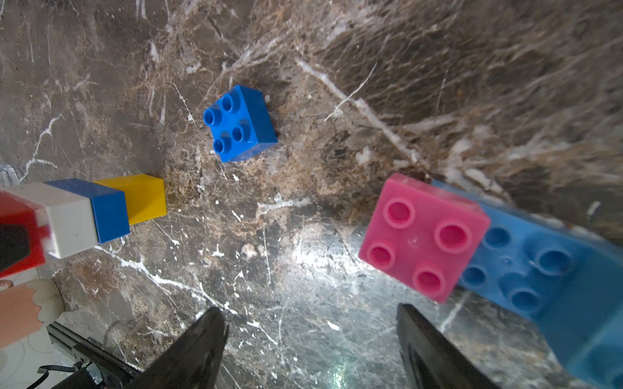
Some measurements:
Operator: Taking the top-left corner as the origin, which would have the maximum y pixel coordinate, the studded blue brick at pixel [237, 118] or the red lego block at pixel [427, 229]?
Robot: The red lego block
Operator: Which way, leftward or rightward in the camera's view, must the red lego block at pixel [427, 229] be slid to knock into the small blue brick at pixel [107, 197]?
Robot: Leftward
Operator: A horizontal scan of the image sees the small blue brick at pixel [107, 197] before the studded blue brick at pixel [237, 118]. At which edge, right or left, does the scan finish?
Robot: Right
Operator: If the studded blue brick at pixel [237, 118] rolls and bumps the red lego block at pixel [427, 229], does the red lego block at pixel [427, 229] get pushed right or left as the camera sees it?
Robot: Right
